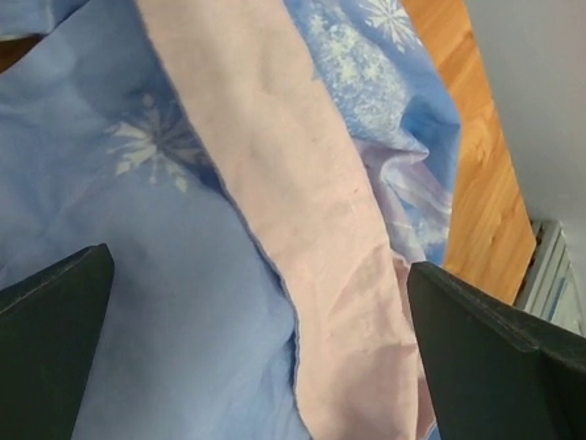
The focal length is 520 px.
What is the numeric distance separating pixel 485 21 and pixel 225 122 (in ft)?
1.390

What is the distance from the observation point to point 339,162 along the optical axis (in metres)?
0.201

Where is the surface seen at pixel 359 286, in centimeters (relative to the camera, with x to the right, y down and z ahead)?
(2.9, 2.9, 23.1)

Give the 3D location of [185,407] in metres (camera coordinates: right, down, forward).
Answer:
(-0.033, 0.058, 0.159)

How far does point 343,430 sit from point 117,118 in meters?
0.184

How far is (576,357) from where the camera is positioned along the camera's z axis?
8.1 cm

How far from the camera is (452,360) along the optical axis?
0.381 ft

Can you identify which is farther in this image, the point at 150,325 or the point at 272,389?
the point at 272,389

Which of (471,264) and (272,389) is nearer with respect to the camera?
(272,389)

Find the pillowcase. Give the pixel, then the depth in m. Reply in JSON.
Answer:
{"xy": [30, 181], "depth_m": 0.153}

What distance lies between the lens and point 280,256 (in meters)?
0.189

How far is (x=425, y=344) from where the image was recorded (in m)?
0.135

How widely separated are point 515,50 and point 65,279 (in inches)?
19.85

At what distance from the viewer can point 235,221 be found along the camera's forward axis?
0.176m

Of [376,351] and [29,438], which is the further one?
[376,351]

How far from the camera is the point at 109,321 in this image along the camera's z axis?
149mm

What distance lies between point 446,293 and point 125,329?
91 millimetres

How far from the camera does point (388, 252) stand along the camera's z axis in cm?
24.0
